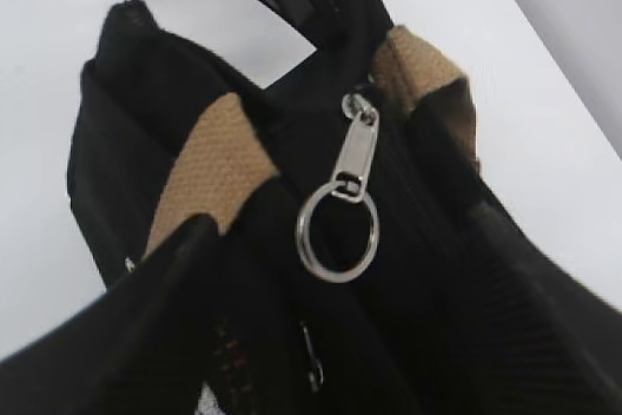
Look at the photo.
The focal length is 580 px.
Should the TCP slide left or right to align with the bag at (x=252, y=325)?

left

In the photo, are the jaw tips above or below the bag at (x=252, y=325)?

above

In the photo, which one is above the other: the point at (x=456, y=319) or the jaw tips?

the jaw tips

